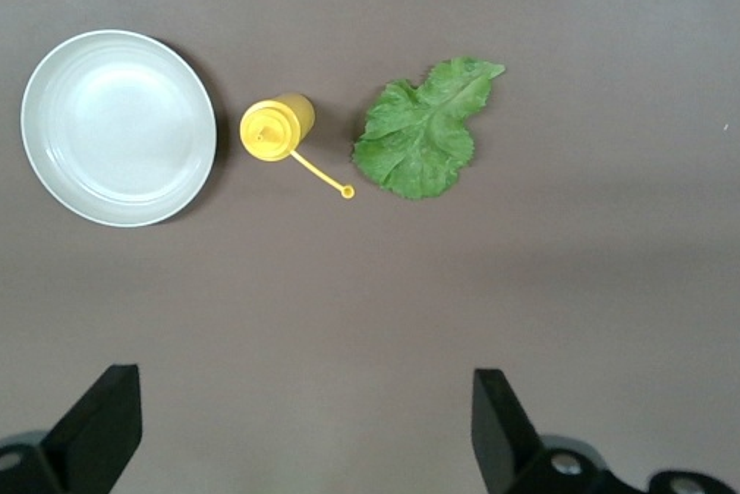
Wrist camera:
(1) Suppose a tracker confused the two and placed the yellow bottle near [276, 125] at the leaf's location. In the image, is its error toward the left or right?
a: left b: right
Solution: b
(2) If you had to nudge the leaf into the gripper's reach, which direction, right or left, in the camera frame would you nudge it?
a: right b: left
Solution: b
